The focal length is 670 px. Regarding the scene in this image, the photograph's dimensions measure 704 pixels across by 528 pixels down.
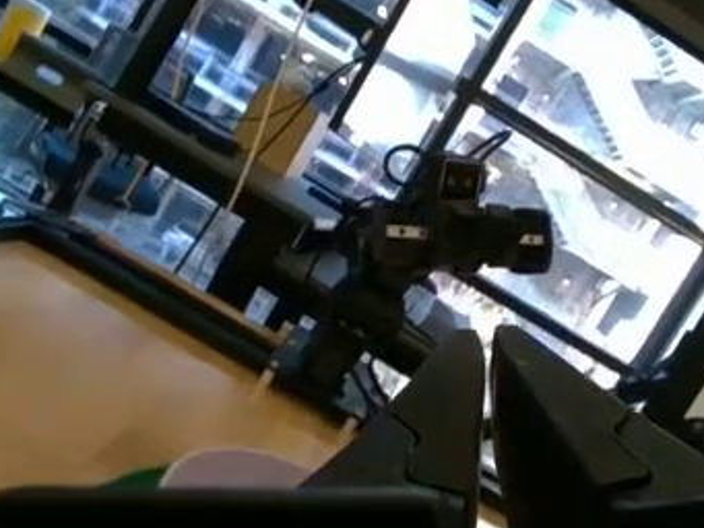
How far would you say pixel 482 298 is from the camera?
10.292ft

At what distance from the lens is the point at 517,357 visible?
3.59 inches

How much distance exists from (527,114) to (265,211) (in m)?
2.243

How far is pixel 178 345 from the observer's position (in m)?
0.741

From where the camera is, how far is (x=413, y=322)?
785 millimetres

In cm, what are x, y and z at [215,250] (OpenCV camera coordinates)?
(-21.9, -2.2, 112.4)

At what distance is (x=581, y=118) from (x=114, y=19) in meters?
2.194

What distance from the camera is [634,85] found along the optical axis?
297.3 cm

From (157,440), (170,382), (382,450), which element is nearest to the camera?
(382,450)

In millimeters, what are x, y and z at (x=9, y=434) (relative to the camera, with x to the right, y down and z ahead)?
(-221, 110, 461)

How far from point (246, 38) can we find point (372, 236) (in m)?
2.687

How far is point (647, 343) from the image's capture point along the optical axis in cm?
311.6

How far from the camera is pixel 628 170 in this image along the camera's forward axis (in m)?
3.027

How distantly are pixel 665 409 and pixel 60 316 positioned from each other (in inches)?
25.32

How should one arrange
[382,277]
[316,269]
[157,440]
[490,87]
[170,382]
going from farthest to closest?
1. [490,87]
2. [316,269]
3. [382,277]
4. [170,382]
5. [157,440]

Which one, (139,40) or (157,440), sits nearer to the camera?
(157,440)

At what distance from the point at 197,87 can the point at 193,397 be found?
2.691 metres

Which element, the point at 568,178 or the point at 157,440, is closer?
the point at 157,440

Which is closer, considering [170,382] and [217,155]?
[170,382]

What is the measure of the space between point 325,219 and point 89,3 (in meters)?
2.557

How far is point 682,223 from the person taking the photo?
3030 mm

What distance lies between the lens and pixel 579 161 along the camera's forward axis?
302.7 cm

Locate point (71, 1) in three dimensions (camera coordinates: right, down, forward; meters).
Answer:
(-1.265, -1.197, 3.140)
